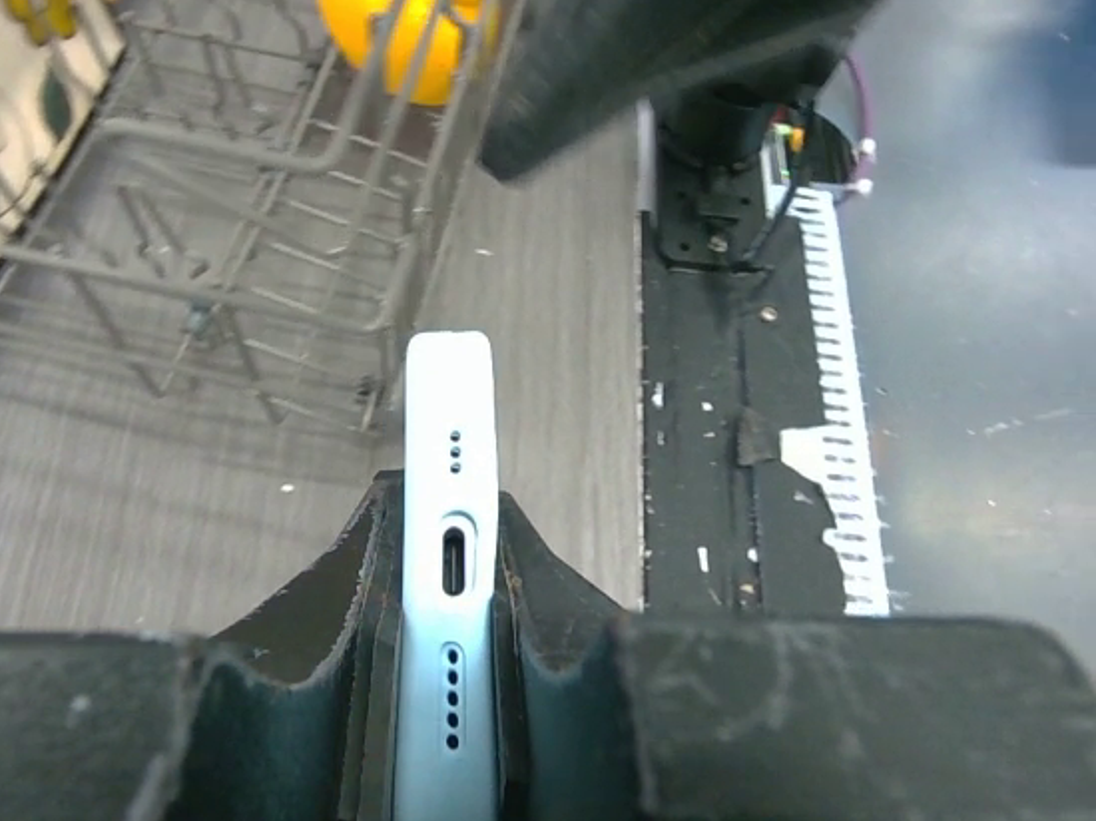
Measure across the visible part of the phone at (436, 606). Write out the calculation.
Real span ≈ 1.0 cm
Opposite edges: (403, 606), (491, 606)
Apparent span = 491 - 403 = 88 px
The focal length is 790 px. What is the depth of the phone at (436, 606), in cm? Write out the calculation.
Depth = focal length * real span / apparent span = 790 * 1.0 / 88 = 9.0 cm
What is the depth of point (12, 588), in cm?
38.7
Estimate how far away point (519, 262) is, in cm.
47.9
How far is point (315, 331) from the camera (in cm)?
45.0
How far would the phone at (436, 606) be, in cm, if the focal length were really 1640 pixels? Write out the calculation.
Depth = focal length * real span / apparent span = 1640 * 1.0 / 88 = 18.6 cm
